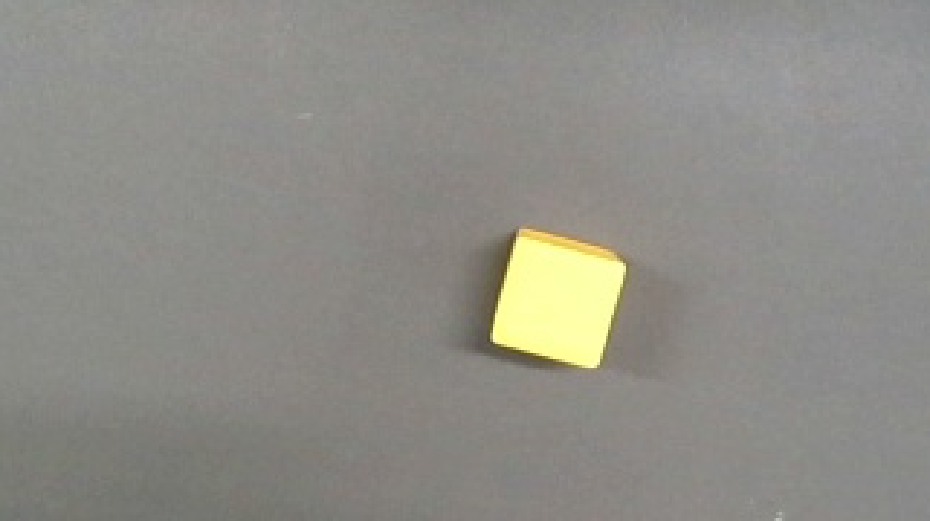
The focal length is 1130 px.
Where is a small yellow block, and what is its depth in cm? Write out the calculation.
Location: (560, 287)
Endpoints: (544, 355), (574, 240)
Apparent size = √((574 − 544)² + (355 − 240)²) = 119 px
True size ≈ 5.3 cm
Depth = focal length × true size / apparent size = 1130 × 5.3 / 119 = 50.3 cm
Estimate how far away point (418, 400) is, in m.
0.565
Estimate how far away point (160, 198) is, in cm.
55.0
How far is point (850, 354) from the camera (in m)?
0.552
